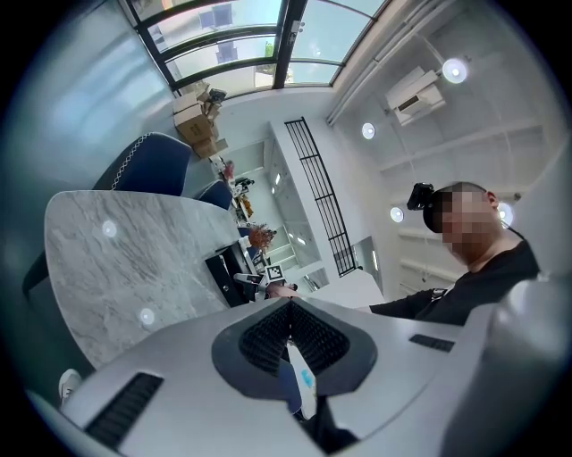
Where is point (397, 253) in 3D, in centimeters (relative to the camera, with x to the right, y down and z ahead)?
(473.4, 99.4, 488.0)

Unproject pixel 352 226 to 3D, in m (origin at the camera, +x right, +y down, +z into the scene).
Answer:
(2.326, -0.140, 4.584)

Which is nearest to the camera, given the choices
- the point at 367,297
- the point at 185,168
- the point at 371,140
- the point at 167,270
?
the point at 167,270

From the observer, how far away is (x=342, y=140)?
425.9 cm

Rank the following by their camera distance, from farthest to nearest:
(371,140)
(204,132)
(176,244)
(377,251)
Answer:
(377,251) → (371,140) → (204,132) → (176,244)

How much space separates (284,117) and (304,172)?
2035 millimetres

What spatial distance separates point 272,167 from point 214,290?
5.80 metres

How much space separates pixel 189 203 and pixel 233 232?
522mm

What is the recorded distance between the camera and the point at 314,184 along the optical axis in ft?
14.04

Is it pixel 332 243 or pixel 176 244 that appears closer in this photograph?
pixel 176 244

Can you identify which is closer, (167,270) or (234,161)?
(167,270)

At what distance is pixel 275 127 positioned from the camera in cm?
386.9

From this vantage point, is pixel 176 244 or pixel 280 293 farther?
pixel 280 293

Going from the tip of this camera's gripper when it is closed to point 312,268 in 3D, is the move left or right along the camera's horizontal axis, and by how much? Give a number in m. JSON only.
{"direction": "right", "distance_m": 0.816}

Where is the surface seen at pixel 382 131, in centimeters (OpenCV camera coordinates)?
(318.4, -331.0, 336.8)

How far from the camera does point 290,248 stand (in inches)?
263.51

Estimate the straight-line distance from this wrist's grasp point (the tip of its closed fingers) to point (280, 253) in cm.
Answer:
662.8

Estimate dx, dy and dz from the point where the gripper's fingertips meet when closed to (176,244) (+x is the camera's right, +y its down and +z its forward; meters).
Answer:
(-0.301, -0.016, 0.187)

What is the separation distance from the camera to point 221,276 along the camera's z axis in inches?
16.60

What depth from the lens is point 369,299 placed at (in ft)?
10.17

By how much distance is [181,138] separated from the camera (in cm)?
193.0

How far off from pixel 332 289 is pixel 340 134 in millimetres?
5414

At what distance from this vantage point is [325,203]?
4380 mm

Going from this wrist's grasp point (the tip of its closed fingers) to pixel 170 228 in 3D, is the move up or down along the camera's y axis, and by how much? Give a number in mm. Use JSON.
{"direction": "up", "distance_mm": 57}

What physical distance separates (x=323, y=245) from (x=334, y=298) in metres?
1.75

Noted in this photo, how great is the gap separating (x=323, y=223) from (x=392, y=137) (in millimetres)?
3754

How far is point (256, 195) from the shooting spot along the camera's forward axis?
624.3 centimetres
